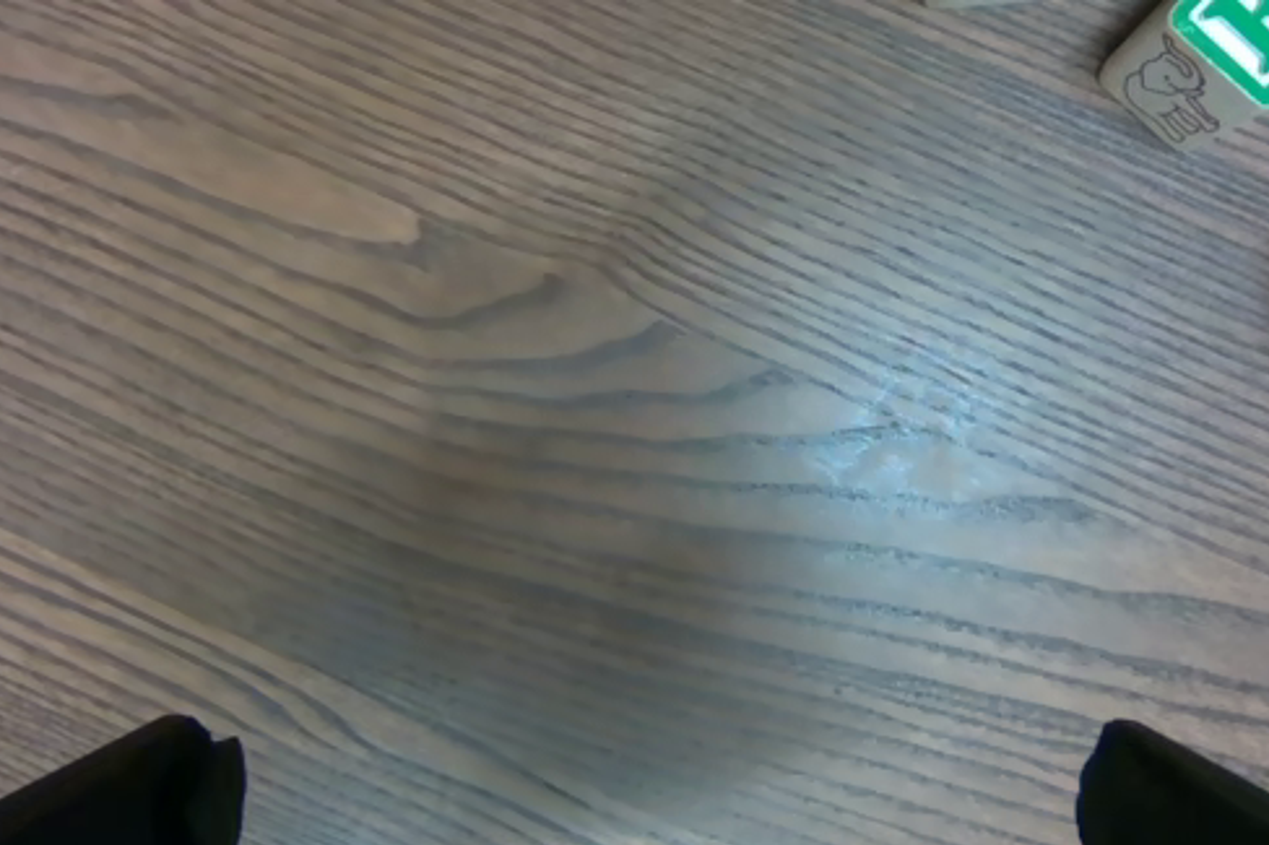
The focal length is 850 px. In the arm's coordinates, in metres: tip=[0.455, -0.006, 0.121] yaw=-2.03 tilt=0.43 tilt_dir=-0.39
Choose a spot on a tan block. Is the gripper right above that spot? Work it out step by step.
Tan block: at (1174, 89)
Where the gripper would land: (643, 587)
Gap right in the picture ≈ 0.121 m
Gap up in the picture ≈ 0.119 m
Picture right, in the arm's axes = (cos(yaw), sin(yaw)) = (cos(-2.03), sin(-2.03)) = (-0.443, -0.896)
Picture up, in the arm's axes = (-sin(yaw), cos(yaw)) = (0.896, -0.443)
Move = gap right * picture right + gap up * picture up = 0.121 * (-0.443, -0.896) + 0.119 * (0.896, -0.443) = (0.053, -0.161) m
Target = tip + move = (0.455, -0.006) + (0.053, -0.161) = (0.508, -0.167) m
Distance to move = sqrt(0.053^2 + (-0.161)^2) = 0.169 m
Lined up (within 0.02 m)? 0.169 >= 0.02, so no
